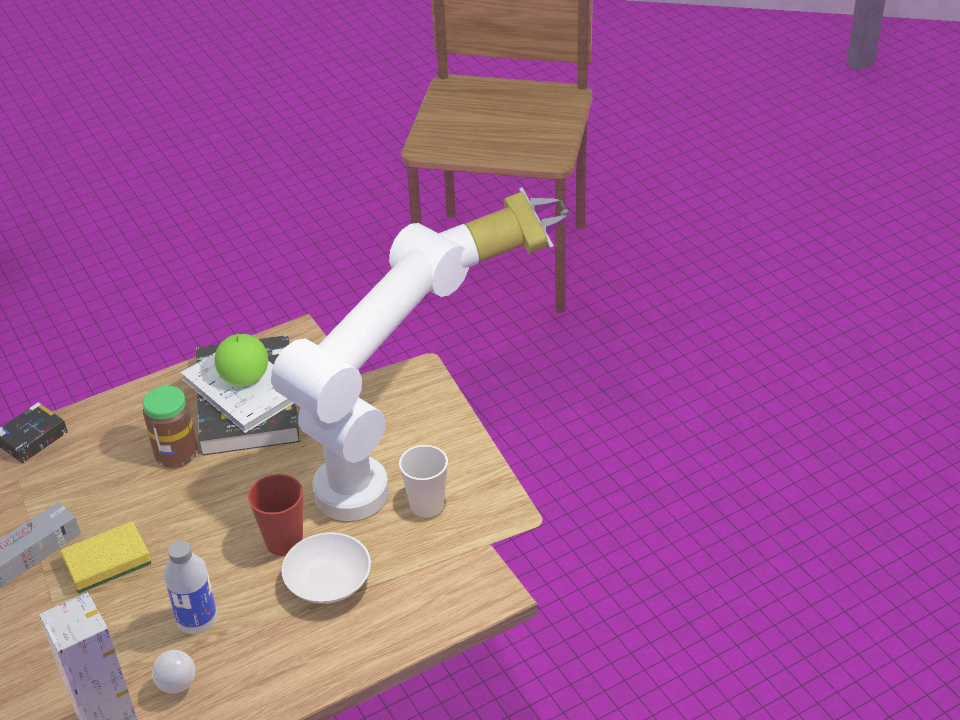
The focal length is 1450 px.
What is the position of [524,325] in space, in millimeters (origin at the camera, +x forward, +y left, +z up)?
(3860, -118, 92)

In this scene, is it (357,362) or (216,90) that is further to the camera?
(216,90)

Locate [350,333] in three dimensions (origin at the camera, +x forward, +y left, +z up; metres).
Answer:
(2.047, 0.182, 0.037)

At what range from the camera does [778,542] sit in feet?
10.72

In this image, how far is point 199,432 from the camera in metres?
2.27

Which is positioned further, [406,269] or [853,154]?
[853,154]

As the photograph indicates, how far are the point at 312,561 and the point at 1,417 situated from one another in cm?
184.5

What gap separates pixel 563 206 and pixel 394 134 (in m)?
2.35

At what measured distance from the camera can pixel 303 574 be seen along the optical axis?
2.08m

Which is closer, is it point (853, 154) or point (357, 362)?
point (357, 362)

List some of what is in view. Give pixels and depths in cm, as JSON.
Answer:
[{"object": "jar", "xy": [169, 426], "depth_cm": 219.2}, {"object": "cup", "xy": [278, 511], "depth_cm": 213.1}]

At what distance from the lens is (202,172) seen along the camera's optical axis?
14.598 ft

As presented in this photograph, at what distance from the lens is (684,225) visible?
13.666ft

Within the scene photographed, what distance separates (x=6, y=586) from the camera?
2090 millimetres

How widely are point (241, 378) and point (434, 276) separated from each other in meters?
0.35

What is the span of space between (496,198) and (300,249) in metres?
0.60

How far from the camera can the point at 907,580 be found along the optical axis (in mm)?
3176

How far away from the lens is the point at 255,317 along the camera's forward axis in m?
3.92
